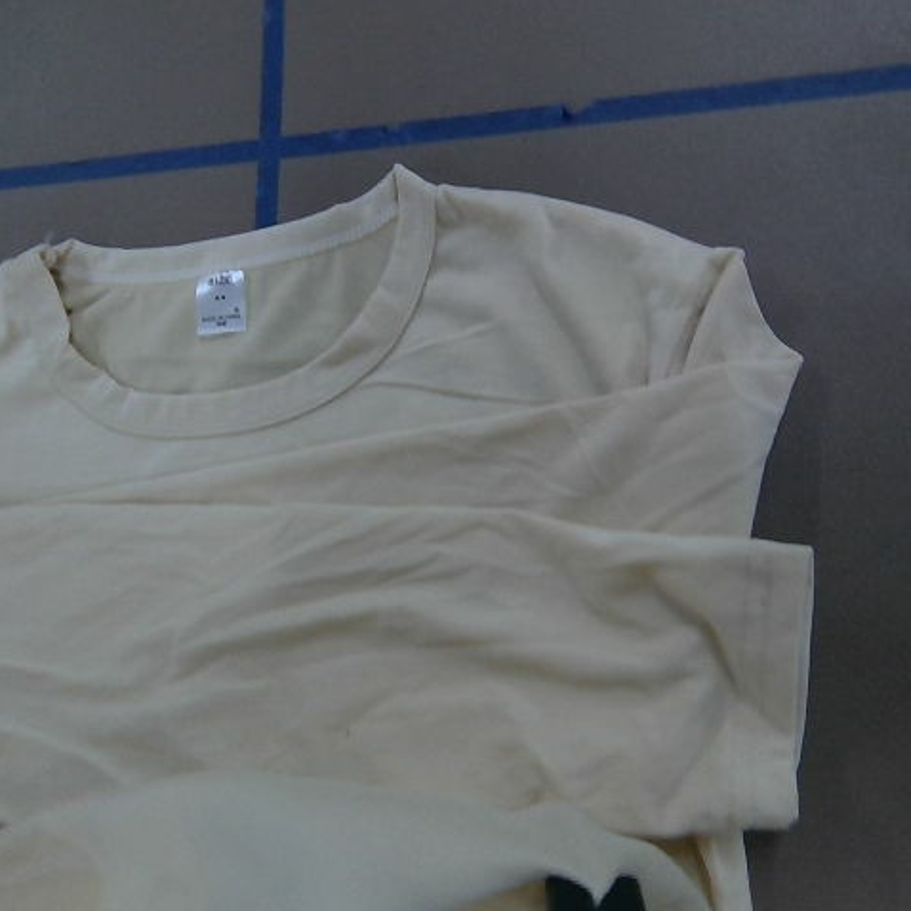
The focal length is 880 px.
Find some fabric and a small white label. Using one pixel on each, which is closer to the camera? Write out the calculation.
Fabric: at (403, 534), depth ≈ 32.9 cm
Small white label: at (220, 292), depth ≈ 36.3 cm
Comparison: 32.9 < 36.3
Closer: fabric
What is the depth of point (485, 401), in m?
0.334
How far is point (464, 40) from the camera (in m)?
0.361
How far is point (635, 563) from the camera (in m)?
0.313
